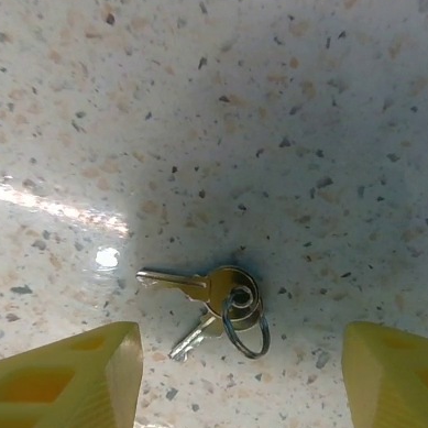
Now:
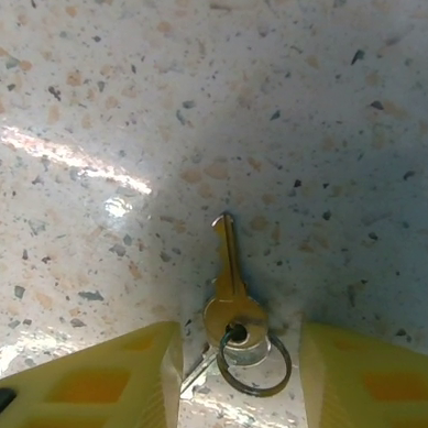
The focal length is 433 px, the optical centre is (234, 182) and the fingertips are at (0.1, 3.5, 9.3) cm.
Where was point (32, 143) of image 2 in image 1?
out of view
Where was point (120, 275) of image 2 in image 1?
[43, 268]
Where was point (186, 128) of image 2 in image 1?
[81, 133]
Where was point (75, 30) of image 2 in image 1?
out of view
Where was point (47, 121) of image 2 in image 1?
out of view
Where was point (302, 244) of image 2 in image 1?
[186, 221]
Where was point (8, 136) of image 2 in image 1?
out of view
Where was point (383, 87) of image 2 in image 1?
[226, 84]
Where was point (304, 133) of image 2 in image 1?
[172, 127]
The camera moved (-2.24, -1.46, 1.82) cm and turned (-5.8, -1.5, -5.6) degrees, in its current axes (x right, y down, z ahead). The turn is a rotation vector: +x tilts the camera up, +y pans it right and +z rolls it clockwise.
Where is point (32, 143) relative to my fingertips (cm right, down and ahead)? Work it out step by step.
Match in image 1: out of view, so can't triangulate
Estimated depth ≈ 8.7 cm
Right of the camera = (x - centre x) × depth / focal length = (32 - 234) × 8.7 / 433 = -4.1 cm
Down from the camera = (y - centre y) × depth / focal length = (143 - 182) × 8.7 / 433 = -0.8 cm
From the fingertips = (right, down, depth) - fingertips = (-4.1, -0.8, 8.7) - (0.1, 3.5, 9.3) = (-4.2, -4.3, -0.6) cm
If I closed now, would that point be between the fingertips? no
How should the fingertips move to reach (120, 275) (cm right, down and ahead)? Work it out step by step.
Match in image 1: (43, 268)
Lens distortion: small
Corrected for the turn = (43, 268) rotated by (5.8, 1.5, 5.6) degrees = (54, 205)
Shift in y = 205 - 275 = -70 px
Pixels from centre = 205 - 182 = 23 px
Depth = (focal length × move down - pixels from centre × move ahead) / shift = (433 × (-1.46) - 23 × 1.82) / (-70) = (-632.18 - 41.86) / (-70) = -674.04 / (-70) = 9.6 cm
Right of the camera = (x - centre x) × depth / focal length = (120 - 234) × 9.6 / 433 = -2.5 cm
Down from the camera = (y - centre y) × depth / focal length = (275 - 182) × 9.6 / 433 = 2.1 cm
From the fingertips = (right, down, depth) - fingertips = (-2.5, 2.1, 9.6) - (0.1, 3.5, 9.3) = (-2.6, -1.4, 0.3) cm
If I closed now, would that point be between the fingertips? maybe
